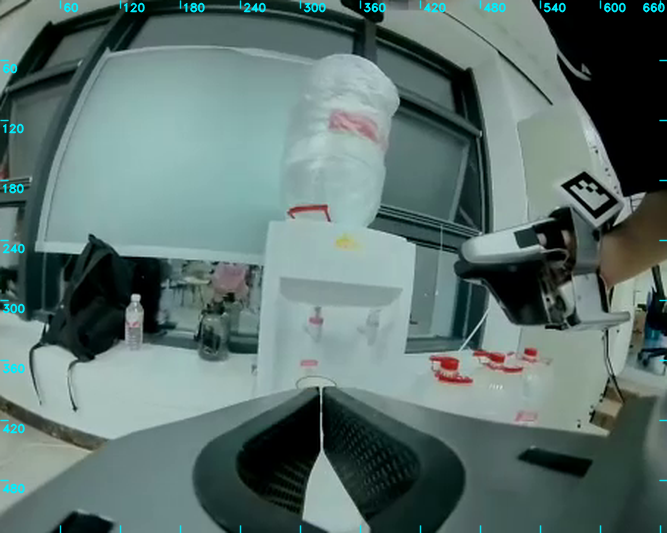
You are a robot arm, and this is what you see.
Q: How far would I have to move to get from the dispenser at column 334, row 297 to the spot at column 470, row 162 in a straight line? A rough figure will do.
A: 163 centimeters
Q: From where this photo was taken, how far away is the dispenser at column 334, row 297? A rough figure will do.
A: 40 centimeters
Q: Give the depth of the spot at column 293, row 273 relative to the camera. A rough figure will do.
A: 38 centimeters
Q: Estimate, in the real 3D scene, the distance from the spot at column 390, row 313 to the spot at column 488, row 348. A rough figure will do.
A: 129 centimeters
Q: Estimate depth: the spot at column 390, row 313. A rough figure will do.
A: 44 centimeters
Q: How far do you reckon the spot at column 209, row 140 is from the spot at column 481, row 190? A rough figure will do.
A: 171 centimeters
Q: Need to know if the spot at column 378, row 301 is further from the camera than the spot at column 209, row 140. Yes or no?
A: No
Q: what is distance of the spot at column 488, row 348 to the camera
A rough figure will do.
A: 125 centimeters
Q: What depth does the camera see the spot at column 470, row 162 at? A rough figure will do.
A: 141 centimeters
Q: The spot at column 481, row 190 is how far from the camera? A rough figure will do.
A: 139 centimeters
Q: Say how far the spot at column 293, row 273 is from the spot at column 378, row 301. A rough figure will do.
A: 18 centimeters
